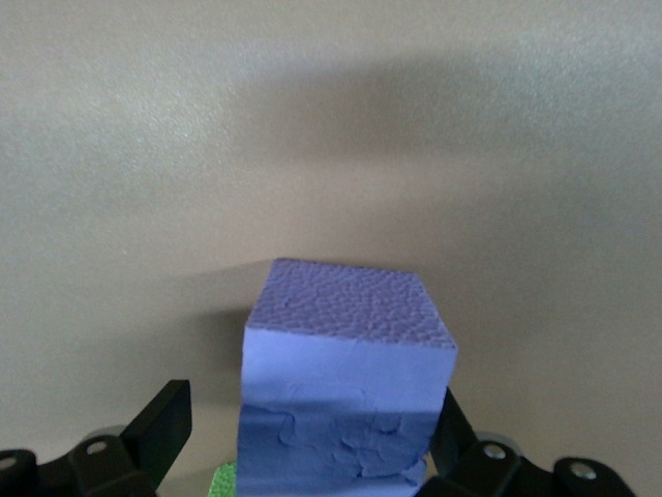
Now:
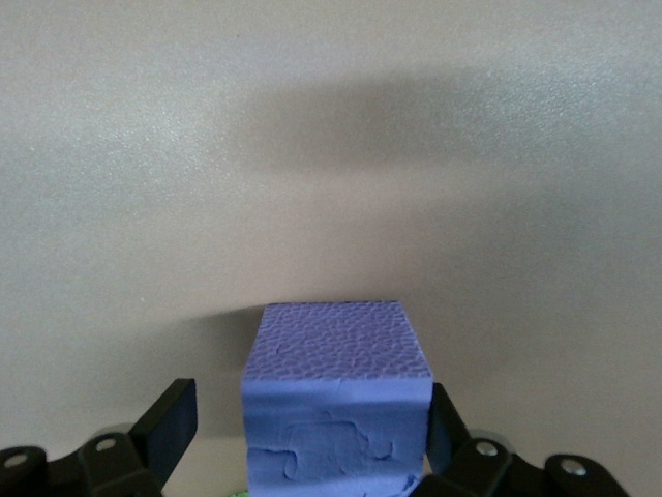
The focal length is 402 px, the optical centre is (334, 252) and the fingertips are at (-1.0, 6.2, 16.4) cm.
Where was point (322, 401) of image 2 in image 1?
[333, 361]
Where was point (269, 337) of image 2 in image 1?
[277, 289]
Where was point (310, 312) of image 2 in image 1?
[321, 271]
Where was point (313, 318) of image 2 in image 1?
[325, 278]
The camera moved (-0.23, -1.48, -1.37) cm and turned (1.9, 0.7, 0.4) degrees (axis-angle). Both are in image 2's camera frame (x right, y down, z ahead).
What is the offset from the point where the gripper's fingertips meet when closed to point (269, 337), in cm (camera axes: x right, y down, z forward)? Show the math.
Same point in image 1: (277, 289)
Lens distortion: small
With the camera's turn undone = (277, 289) rotated by (-1.9, -0.7, -0.4) degrees = (272, 303)
Shift in y = 303 − 337 = -34 px
Pixels from centre = 303 − 252 = 51 px
Depth = (focal length × move down − pixels from centre × move ahead) ÷ shift = (402 × (-1.48) − 51 × (-1.37)) ÷ (-34) = (-594.96 − (-69.87)) ÷ (-34) = -525.09 ÷ (-34) = 15.4 cm
Right of the camera = (x − centre x) × depth ÷ focal length = (269 − 334) × 15.4 ÷ 402 = -2.5 cm
Down from the camera = (y − centre y) × depth ÷ focal length = (337 − 252) × 15.4 ÷ 402 = 3.3 cm
From the fingertips = (right, down, depth) − fingertips = (-2.5, 3.3, 15.4) − (-1.0, 6.2, 16.4) = (-1.5, -2.9, -1.0) cm
Between the fingers? no
